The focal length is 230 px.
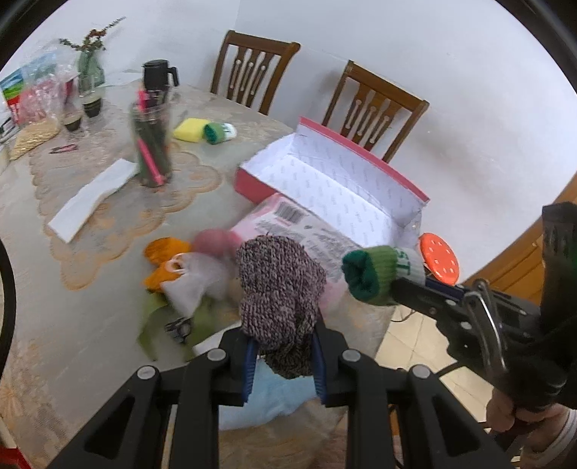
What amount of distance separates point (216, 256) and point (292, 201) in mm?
117

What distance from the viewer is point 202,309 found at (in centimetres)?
20.9

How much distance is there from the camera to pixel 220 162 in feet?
1.30

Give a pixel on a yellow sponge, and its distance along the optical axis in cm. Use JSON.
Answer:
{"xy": [191, 129], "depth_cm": 40.3}

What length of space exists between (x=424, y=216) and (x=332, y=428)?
1250mm

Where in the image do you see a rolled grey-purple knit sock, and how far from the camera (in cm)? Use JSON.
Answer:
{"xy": [281, 292], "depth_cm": 10.3}

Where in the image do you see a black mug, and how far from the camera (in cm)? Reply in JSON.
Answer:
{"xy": [159, 73], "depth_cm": 51.2}

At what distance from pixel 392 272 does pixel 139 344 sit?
252 mm

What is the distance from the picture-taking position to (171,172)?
334mm

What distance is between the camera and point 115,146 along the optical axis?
36.2cm

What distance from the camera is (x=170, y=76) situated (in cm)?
58.0

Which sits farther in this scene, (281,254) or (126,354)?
(126,354)

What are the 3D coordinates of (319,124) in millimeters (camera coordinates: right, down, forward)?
(56, -198, 384)

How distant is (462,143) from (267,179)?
1034 mm

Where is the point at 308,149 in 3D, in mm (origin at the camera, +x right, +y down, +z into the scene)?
(40, -165, 432)

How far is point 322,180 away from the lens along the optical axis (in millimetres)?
430

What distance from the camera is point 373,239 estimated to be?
369mm

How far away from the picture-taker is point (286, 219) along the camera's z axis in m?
0.28

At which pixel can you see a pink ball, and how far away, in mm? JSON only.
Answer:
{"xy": [214, 240], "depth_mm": 256}

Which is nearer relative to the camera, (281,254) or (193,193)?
(281,254)

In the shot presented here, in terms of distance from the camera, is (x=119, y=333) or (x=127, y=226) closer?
(x=119, y=333)

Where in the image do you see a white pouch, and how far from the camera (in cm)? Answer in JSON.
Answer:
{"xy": [191, 280], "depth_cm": 21.3}
